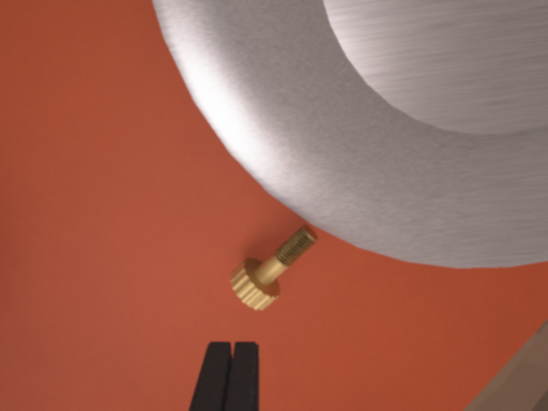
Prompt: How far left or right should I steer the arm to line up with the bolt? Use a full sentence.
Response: To line the gripper up with the bolt, it needs to move 0.7 cm to the right.

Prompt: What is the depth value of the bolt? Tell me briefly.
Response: The bolt lies at roughly 13.7 cm from the camera.

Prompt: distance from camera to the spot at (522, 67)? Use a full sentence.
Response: The spot at (522, 67) appears at a camera distance of 11.4 cm.

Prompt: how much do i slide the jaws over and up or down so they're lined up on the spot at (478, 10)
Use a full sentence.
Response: The alignment correction needed for the spot at (478, 10) in the gripper frame is 7.2 cm to the right and 9.6 cm up.

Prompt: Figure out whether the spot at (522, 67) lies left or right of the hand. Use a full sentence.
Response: The side of the gripper that the spot at (522, 67) is on is the right.

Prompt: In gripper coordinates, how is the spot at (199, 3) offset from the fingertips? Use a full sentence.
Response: Getting the fingertips onto the spot at (199, 3) requires moving 0.8 cm to the left, 9.7 cm up and 3.0 cm forward.

